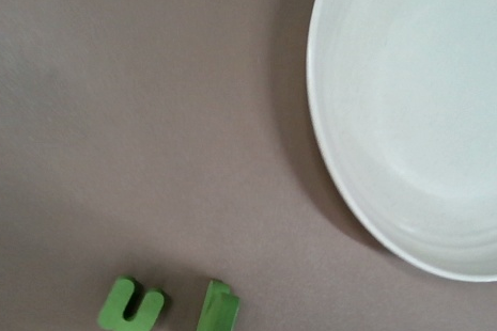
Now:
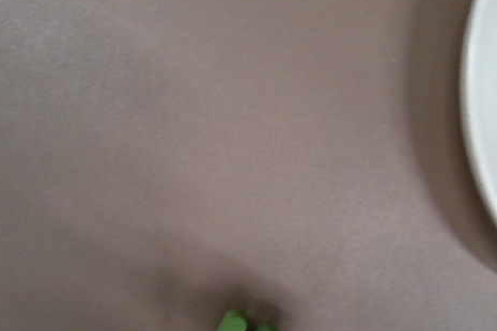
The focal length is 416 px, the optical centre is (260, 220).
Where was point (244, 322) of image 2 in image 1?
[132, 284]
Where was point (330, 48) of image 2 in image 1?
[204, 47]
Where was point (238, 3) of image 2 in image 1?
[122, 5]
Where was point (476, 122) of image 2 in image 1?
[317, 109]
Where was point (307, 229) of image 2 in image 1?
[188, 201]
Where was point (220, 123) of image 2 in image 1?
[107, 108]
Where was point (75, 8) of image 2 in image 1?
out of view
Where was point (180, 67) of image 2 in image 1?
[69, 59]
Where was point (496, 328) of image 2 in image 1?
[354, 285]
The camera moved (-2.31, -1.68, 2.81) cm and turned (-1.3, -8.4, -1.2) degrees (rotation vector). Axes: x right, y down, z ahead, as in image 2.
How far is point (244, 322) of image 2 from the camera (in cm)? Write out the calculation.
Same point in image 1: (132, 284)
Lens distortion: small
With the camera's turn undone = (132, 284) rotated by (1.3, 8.4, 1.2) degrees = (195, 270)
Parallax in y = 270 - 322 = -52 px
Pixels from centre = 270 - 220 = 50 px
Depth = (focal length · move down - pixels from centre · move ahead) / parallax = (416 · (-1.68) - 50 · 2.81) / (-52) = (-698.88 - 140.5) / (-52) = -839.38 / (-52) = 16.1 cm
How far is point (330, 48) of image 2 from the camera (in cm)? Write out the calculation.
Same point in image 1: (204, 47)
Lens distortion: small
With the camera's turn undone = (204, 47) rotated by (1.3, 8.4, 1.2) degrees = (269, 37)
Parallax in x = 269 - 330 = -61 px
Pixels from centre = 269 - 260 = 9 px
Depth = (focal length · move right - pixels from centre · move ahead) / parallax = (416 · (-2.31) - 9 · 2.81) / (-61) = (-960.96 - 25.29) / (-61) = -986.25 / (-61) = 16.2 cm
